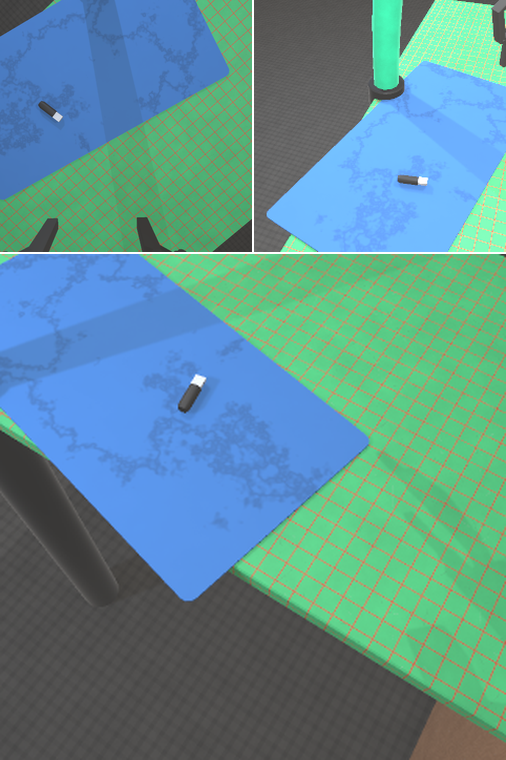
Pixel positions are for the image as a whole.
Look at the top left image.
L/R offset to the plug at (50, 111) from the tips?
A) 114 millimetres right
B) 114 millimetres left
B) 114 millimetres left
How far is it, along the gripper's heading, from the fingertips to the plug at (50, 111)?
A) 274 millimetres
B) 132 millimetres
A) 274 millimetres
